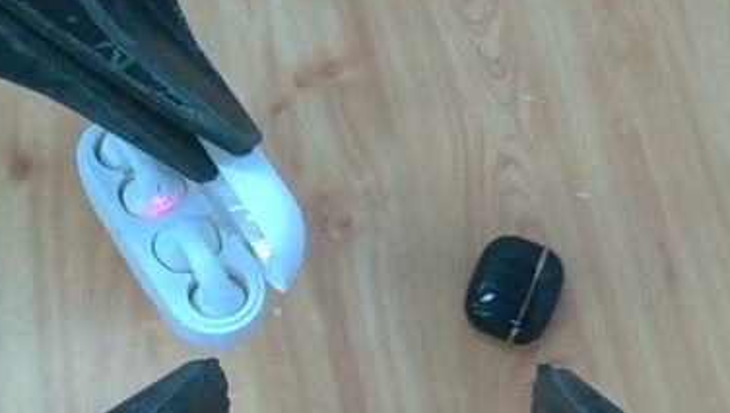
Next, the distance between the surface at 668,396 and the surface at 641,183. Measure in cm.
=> 11.8
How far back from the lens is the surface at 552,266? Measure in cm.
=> 41.3
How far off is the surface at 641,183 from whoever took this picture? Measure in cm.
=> 45.2
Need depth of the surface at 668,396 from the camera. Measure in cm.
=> 40.8
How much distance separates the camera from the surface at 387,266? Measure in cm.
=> 43.7
